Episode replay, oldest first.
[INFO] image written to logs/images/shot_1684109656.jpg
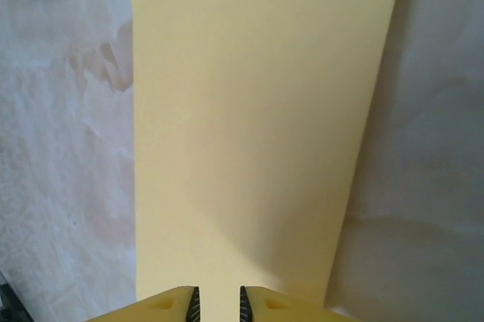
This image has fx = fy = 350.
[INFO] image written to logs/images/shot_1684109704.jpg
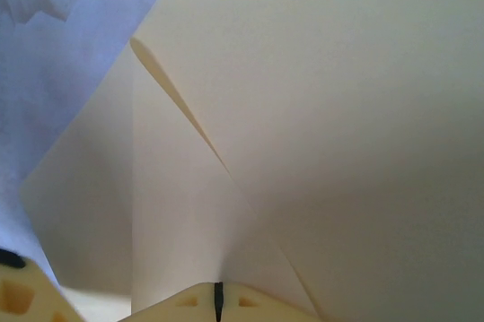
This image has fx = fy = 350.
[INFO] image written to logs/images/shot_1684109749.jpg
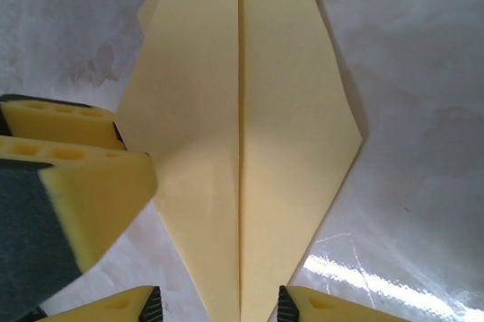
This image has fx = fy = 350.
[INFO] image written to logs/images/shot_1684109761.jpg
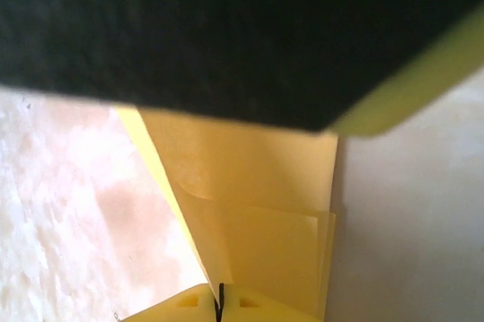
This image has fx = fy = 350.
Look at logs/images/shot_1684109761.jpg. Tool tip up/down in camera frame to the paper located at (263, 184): Up.
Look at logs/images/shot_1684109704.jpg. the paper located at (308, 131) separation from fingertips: 2 inches.
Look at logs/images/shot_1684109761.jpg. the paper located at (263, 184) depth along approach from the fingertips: 1 inch.
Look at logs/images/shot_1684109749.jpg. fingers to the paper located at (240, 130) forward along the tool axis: 3 inches.
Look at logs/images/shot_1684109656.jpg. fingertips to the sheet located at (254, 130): 2 inches.
